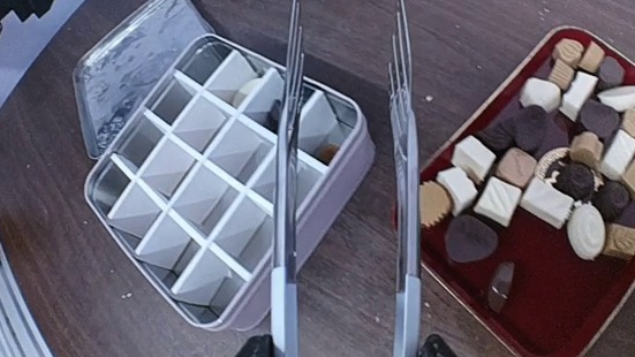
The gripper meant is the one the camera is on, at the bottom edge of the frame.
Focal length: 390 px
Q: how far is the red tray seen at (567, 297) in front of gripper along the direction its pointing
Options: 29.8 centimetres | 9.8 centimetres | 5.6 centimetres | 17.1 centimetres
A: 9.8 centimetres
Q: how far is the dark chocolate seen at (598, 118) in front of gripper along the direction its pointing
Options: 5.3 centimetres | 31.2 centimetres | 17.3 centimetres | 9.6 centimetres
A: 17.3 centimetres
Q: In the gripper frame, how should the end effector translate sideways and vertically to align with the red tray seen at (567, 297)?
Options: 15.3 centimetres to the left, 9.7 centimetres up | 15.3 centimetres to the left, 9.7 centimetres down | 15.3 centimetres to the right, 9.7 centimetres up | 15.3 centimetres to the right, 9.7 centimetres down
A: 15.3 centimetres to the right, 9.7 centimetres down
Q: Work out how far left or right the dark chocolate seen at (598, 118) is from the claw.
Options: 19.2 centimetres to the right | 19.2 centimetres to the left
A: 19.2 centimetres to the right
